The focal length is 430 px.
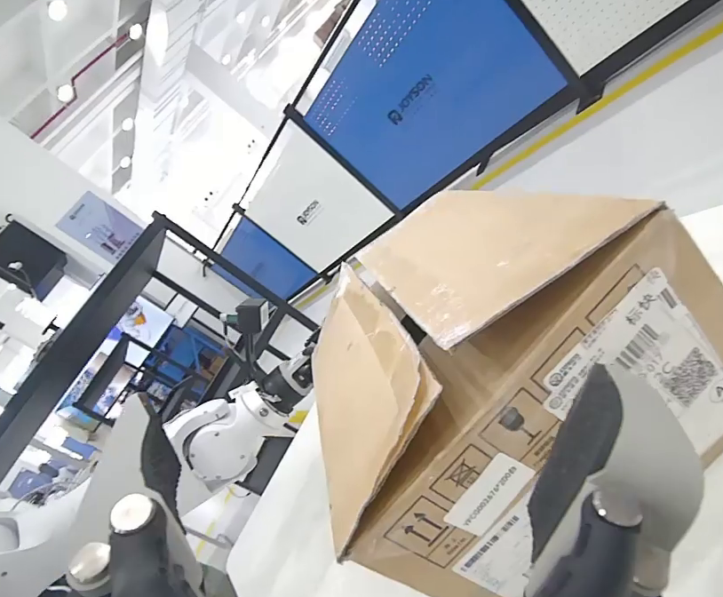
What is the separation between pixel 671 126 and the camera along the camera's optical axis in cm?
148.9

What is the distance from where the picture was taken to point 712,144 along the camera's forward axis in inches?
49.51

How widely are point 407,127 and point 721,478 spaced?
2.78 metres

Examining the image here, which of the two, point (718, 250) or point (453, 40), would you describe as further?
point (453, 40)

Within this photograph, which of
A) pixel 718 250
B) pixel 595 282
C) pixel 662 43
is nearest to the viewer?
pixel 595 282

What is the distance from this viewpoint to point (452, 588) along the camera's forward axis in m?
0.25

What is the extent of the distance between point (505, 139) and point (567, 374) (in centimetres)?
260.1

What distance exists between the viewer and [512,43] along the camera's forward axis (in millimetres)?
2116

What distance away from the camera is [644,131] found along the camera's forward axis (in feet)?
5.33

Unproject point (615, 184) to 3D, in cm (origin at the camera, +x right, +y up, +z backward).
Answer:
(93.3, 41.9, -156.1)

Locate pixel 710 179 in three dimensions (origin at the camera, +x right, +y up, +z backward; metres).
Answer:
(0.997, 0.343, -1.178)

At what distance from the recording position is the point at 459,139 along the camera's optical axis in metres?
2.66

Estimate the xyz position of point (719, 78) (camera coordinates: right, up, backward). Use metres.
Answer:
(1.238, 0.769, -1.424)

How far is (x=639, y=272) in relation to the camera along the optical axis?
0.20 m

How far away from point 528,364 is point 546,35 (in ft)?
7.76

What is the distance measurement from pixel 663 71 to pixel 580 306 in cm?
219.6

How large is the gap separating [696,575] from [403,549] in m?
0.17

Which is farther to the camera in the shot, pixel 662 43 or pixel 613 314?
pixel 662 43

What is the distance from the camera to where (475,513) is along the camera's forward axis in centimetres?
23.2

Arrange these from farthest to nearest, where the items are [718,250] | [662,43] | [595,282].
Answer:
[662,43] → [718,250] → [595,282]

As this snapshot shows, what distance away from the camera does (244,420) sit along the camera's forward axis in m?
0.54

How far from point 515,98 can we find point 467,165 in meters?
0.53

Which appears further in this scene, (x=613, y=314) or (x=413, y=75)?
(x=413, y=75)
